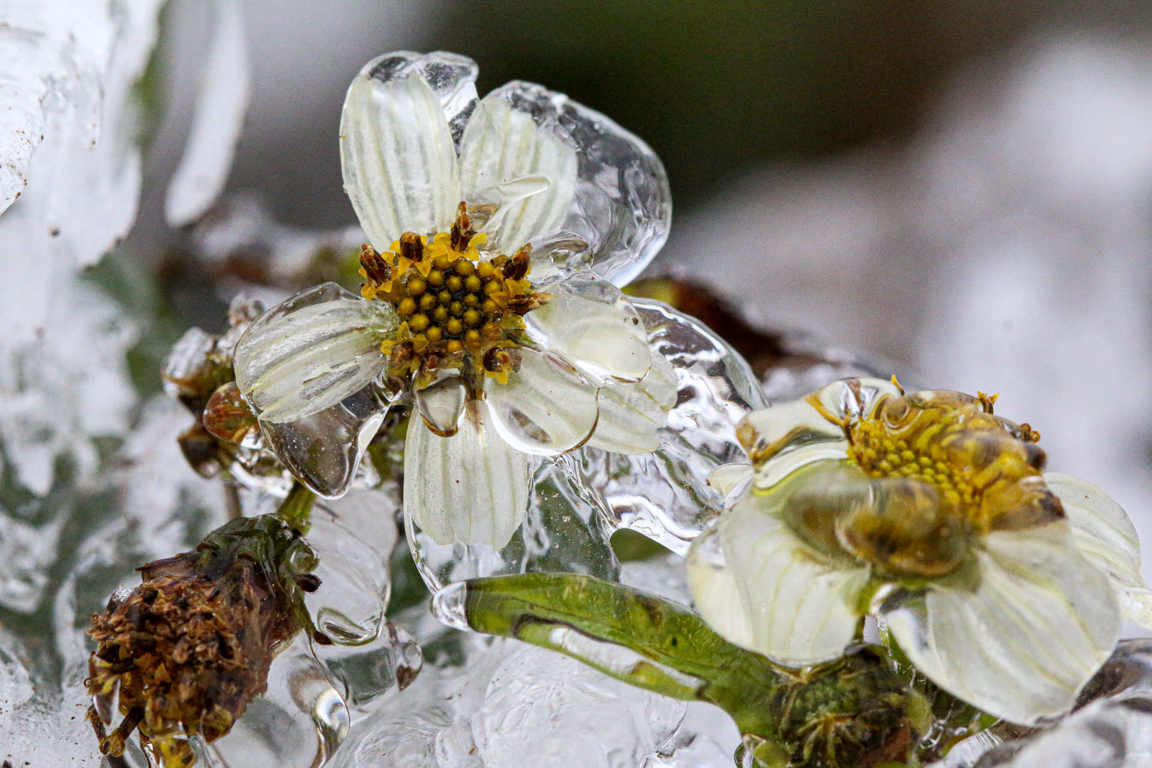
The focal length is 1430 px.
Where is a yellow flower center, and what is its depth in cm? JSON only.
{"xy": [956, 456], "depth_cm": 8.0}
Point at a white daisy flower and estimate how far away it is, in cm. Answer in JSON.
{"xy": [471, 297], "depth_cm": 9.0}
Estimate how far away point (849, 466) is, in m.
0.081
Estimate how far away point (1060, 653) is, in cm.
7.6
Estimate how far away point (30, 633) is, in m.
0.101
